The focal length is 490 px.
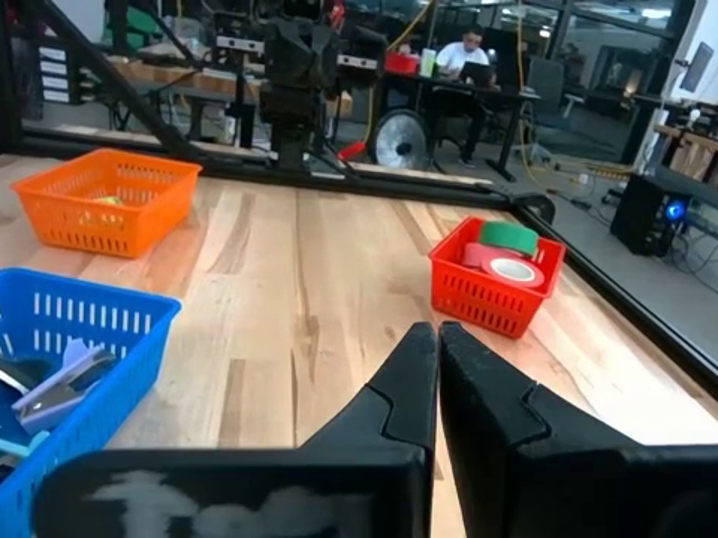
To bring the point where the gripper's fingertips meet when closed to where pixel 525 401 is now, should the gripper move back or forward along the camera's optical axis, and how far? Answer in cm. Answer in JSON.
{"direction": "back", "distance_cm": 3.9}

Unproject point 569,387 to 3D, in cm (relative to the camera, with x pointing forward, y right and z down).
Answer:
(39.9, 17.9, 10.1)

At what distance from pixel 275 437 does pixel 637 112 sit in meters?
4.326

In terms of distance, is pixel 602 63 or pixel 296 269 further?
pixel 602 63

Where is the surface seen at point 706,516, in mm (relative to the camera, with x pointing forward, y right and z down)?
(34, 26, 19)

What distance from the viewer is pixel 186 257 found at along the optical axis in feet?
1.626

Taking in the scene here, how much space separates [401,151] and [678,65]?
2134mm

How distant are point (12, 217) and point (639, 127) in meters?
4.284

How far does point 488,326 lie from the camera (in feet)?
1.500

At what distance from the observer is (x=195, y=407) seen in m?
0.320

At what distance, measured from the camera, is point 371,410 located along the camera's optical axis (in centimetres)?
6.7

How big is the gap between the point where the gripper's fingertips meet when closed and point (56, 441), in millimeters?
189

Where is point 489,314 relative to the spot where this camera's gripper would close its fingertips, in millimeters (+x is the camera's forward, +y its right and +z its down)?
(343, 104, 24)

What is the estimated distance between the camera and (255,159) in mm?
761

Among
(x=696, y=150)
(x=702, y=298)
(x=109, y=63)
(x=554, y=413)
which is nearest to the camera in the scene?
(x=554, y=413)

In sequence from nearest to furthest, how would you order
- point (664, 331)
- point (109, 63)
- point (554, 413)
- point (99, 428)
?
point (554, 413), point (99, 428), point (664, 331), point (109, 63)

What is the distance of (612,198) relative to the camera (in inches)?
148.02

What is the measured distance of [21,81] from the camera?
661mm

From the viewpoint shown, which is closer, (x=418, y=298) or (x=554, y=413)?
(x=554, y=413)

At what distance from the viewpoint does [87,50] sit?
0.647 metres

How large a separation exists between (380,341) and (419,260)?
0.185 meters

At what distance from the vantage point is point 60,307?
12.91 inches

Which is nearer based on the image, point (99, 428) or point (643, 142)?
point (99, 428)

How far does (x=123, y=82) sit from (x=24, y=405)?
0.523m

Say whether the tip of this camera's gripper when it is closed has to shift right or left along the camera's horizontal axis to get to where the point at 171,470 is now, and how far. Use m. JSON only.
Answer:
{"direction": "left", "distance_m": 0.033}

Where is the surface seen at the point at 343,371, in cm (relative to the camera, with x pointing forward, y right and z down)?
(37.4, -1.1, 7.8)

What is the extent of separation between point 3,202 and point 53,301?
29.1 cm
